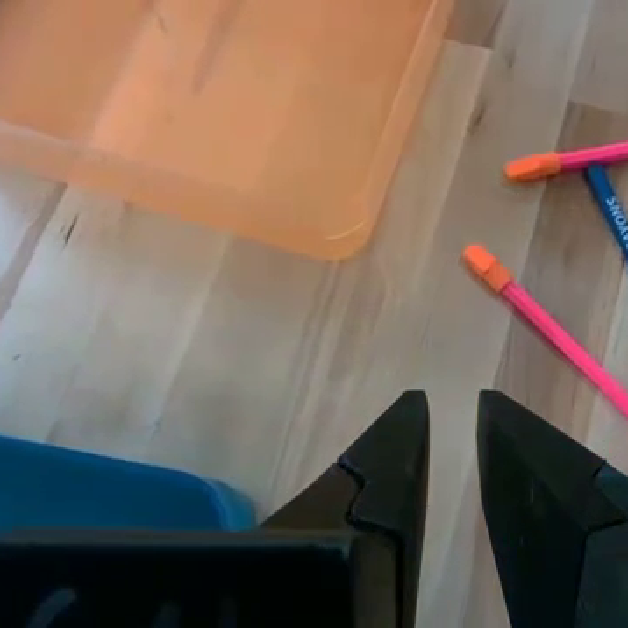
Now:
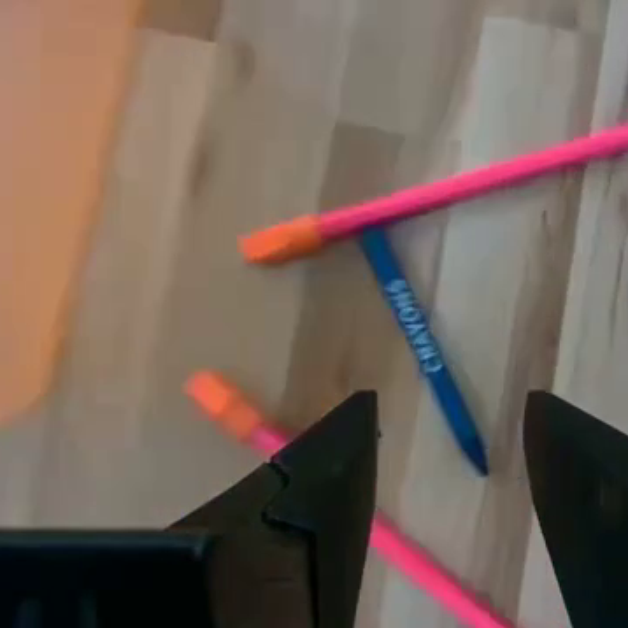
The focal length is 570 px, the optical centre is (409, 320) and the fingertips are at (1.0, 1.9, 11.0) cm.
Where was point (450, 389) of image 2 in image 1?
out of view
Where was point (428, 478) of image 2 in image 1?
[627, 334]
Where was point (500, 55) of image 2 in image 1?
out of view
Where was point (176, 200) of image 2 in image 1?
[460, 137]
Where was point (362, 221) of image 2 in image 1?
[588, 159]
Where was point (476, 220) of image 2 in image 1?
out of view
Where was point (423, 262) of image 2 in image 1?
[627, 191]
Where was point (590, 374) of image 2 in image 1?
out of view
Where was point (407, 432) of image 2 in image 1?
[613, 300]
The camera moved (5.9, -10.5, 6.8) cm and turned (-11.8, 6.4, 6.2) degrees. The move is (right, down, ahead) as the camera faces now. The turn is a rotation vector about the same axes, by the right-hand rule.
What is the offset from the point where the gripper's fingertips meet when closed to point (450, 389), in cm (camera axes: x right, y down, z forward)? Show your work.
Match in image 1: out of view, so can't triangulate
Estimated depth ~ 18.2 cm
Right of the camera = (x - centre x) * depth / focal length = (450 - 409) * 18.2 / 570 = 1.3 cm
Down from the camera = (y - centre y) * depth / focal length = (389 - 320) * 18.2 / 570 = 2.2 cm
Offset = (right, down, depth) - fingertips = (1.3, 2.2, 18.2) - (1.0, 1.9, 11.0) = (0.3, 0.3, 7.2) cm
Between the fingers? no
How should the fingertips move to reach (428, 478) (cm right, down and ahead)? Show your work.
Match in image 1: (627, 334)
Lens distortion: small
Corrected for the turn = (627, 334) rotated by (11.8, -6.4, -6.2) degrees = (554, 197)
Disparity in y = 197 - 478 = -281 px
Pixels from centre = 197 - 320 = -123 px
Depth = (focal length * move down - pixels from centre * move ahead) / disparity = (570 * (-10.5) - (-123) * 6.8) / (-281) = (-5985 - (-836.4)) / (-281) = -5148.6 / (-281) = 18.3 cm
Right of the camera = (x - centre x) * depth / focal length = (428 - 409) * 18.3 / 570 = 0.6 cm
Down from the camera = (y - centre y) * depth / focal length = (478 - 320) * 18.3 / 570 = 5.1 cm
Offset = (right, down, depth) - fingertips = (0.6, 5.1, 18.3) - (1.0, 1.9, 11.0) = (-0.4, 3.2, 7.3) cm
Between the fingers? no
